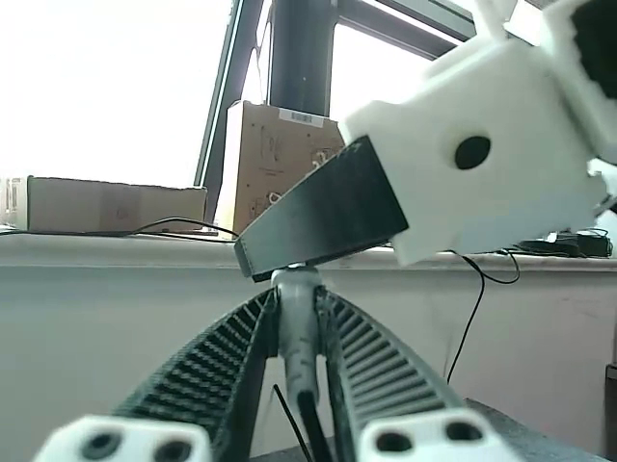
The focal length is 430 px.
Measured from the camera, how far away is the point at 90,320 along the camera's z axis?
43.6cm

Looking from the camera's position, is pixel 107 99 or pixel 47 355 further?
pixel 107 99

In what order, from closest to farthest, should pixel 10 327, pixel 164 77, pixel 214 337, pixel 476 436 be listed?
pixel 476 436
pixel 214 337
pixel 10 327
pixel 164 77

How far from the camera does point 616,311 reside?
3.413 feet

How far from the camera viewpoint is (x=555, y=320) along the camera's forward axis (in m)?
0.920

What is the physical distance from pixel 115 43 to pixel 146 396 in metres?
0.841

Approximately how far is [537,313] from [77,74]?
0.974m

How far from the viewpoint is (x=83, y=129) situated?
0.754 metres

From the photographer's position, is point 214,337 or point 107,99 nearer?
point 214,337

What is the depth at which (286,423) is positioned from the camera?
553 millimetres

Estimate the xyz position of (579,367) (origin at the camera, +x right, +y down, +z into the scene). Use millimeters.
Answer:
(609, 307, 980)

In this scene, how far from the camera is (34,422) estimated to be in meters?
0.412

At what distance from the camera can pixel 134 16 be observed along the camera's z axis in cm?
79.0

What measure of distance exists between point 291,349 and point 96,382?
1.315 feet

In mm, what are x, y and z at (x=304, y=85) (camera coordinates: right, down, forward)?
(-9, -264, 787)

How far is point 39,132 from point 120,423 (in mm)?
793

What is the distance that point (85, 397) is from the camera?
1.428 feet
